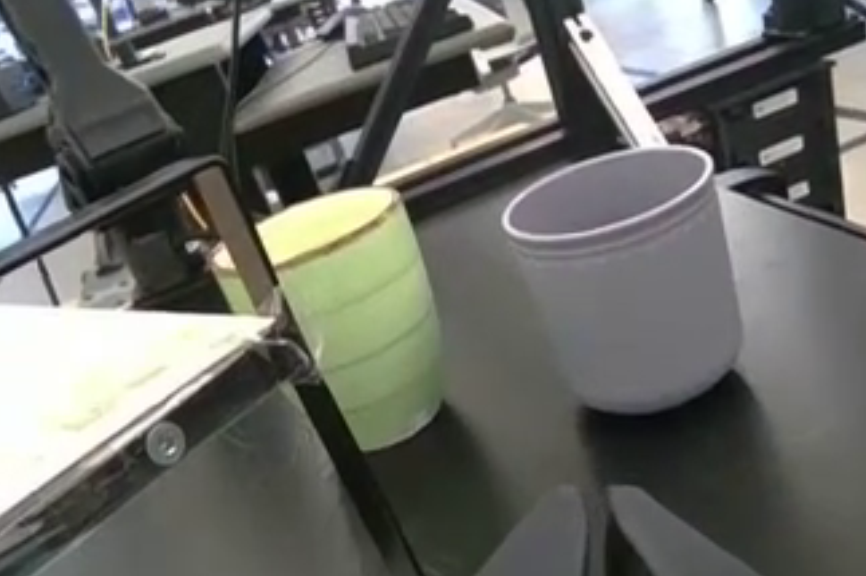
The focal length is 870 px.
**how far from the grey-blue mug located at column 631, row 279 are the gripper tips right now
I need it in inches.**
8.8 in.

